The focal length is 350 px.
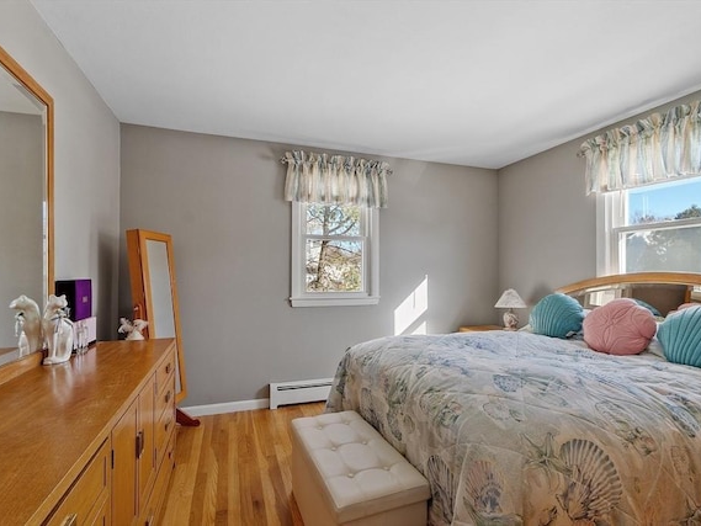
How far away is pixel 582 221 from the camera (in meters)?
3.09

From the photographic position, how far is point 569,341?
249 cm

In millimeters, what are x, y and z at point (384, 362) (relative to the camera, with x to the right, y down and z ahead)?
(192, 554, 1931)

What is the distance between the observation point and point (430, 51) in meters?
1.94

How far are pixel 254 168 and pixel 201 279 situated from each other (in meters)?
1.11

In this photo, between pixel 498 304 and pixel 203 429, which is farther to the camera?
pixel 498 304

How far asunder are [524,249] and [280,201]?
261cm

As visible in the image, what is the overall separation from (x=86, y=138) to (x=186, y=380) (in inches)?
78.4

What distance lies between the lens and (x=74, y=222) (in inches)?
78.9

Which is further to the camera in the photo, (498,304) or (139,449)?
(498,304)

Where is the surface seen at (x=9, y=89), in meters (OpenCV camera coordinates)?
(-1.35, -0.69, 1.38)

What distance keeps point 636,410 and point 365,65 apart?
213 cm

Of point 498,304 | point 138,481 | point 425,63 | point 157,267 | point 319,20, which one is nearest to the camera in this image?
point 138,481

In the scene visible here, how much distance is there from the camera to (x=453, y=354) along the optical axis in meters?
1.92

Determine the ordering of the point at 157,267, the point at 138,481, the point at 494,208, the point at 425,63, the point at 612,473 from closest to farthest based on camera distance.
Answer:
the point at 612,473 < the point at 138,481 < the point at 425,63 < the point at 157,267 < the point at 494,208

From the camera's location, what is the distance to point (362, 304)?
11.6 ft

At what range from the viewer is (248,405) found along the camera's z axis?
124 inches

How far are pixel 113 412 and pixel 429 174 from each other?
3546 millimetres

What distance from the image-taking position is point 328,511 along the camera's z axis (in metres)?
1.33

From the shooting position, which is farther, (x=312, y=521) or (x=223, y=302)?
(x=223, y=302)

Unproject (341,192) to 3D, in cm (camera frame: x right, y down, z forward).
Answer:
(-8, -69, 343)

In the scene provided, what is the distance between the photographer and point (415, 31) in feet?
5.85

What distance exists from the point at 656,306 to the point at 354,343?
2.40 m
